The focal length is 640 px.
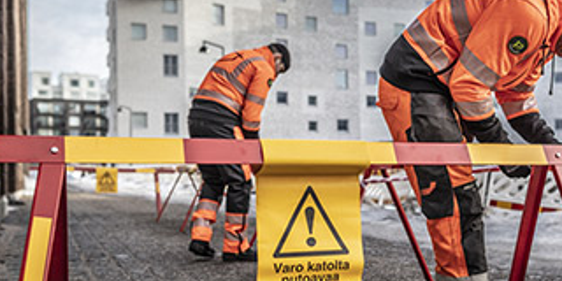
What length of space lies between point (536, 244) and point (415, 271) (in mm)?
2162

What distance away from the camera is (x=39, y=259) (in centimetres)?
185

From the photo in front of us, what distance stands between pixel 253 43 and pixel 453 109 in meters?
47.4

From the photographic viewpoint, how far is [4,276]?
5.04 meters

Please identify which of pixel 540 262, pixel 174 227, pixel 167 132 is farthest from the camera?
pixel 167 132

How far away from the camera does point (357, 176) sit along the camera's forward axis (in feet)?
8.09

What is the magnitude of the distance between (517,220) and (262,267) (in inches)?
315

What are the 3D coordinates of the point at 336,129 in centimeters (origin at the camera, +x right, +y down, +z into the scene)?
(457, -93, 5204)

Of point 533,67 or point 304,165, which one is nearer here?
point 304,165

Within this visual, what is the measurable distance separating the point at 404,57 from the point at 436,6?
28 cm

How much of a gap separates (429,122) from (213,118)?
3.24 meters

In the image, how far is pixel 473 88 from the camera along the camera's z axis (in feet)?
8.69

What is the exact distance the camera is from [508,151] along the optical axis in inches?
96.0

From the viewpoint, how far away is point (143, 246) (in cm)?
684

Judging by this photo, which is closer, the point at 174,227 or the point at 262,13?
the point at 174,227

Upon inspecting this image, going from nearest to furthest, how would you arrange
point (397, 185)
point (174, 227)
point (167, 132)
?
point (174, 227) < point (397, 185) < point (167, 132)

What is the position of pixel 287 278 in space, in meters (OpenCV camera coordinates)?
(0.02, 0.51, 2.35)

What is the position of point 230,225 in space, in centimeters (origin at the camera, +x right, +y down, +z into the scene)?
(-43, 75, 570)

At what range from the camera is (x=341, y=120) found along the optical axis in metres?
52.2

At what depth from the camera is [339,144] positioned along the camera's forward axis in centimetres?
229

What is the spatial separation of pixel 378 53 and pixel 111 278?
5153 cm

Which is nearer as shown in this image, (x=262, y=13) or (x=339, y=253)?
(x=339, y=253)

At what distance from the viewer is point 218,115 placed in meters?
5.84
